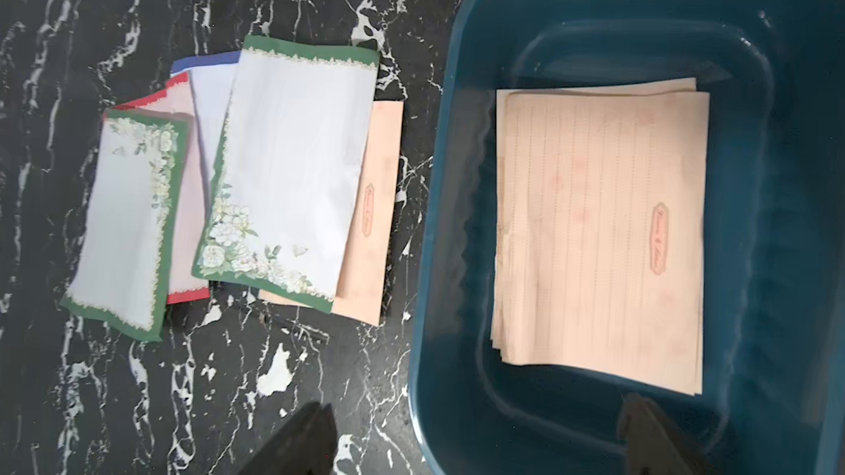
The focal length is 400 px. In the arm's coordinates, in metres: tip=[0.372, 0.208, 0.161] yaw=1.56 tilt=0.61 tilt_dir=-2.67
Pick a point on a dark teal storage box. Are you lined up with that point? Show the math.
Dark teal storage box: pixel (746, 4)
Spot straight below the gripper: (556, 309)
Offset right in the image ≈ 0.090 m
Offset up in the image ≈ 0.136 m
Image right, in the arm's axes = (cos(yaw), sin(yaw)) = (cos(1.56), sin(1.56)) = (0.011, 1.000)
Image up, in the arm's axes = (-sin(yaw), cos(yaw)) = (-1.000, 0.011)
Move = offset right · image right + offset up · image up = 0.090 · (0.011, 1.000) + 0.136 · (-1.000, 0.011) = (-0.135, 0.091) m
New position = tip + move = (0.372, 0.208) + (-0.135, 0.091) = (0.237, 0.299) m
Length of the move = √((-0.135)² + 0.091²) = 0.163 m
Lined up (within 0.02 m)? 0.163 ≥ 0.02, so no
